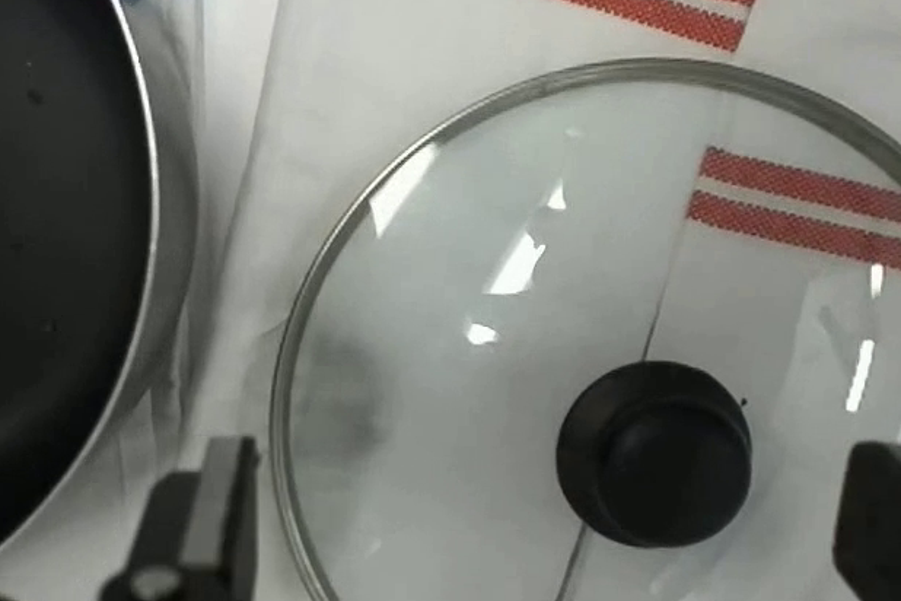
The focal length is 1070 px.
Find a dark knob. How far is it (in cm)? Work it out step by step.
Pixel: (655, 429)
Opposite edges: (557, 454), (750, 454)
Size in pixels = 750 - 557 = 193 px
Real size: about 5.8 cm
Distance from the camera = focal length * real size / size in pixels = 1070 * 5.8 / 193 = 32.2 cm
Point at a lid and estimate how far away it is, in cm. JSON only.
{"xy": [655, 293], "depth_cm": 36.8}
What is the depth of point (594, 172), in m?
0.362
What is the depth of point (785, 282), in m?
0.364
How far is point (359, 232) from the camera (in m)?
0.370
